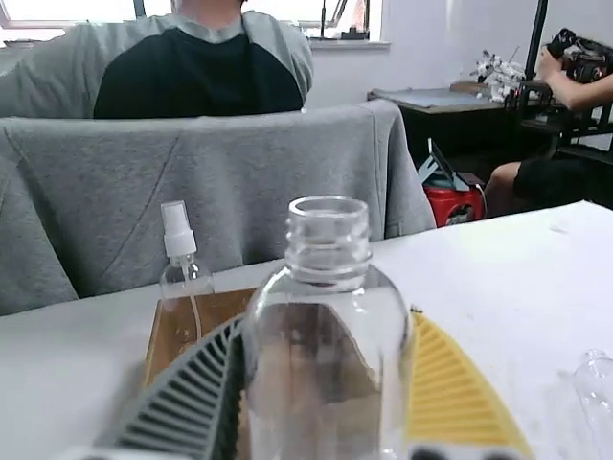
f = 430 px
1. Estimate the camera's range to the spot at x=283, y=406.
The estimated depth of the spot at x=283, y=406 from the camera is 0.100 m.
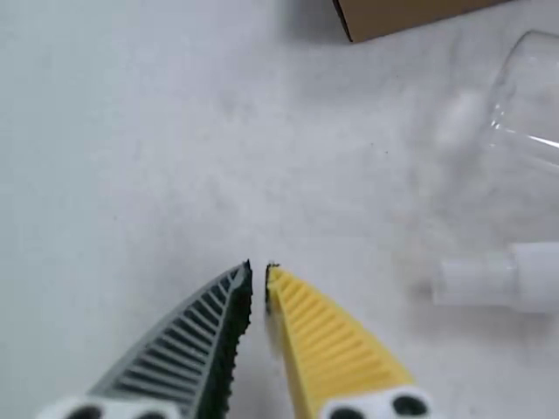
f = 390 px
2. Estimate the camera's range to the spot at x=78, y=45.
The estimated depth of the spot at x=78, y=45 from the camera is 0.292 m.
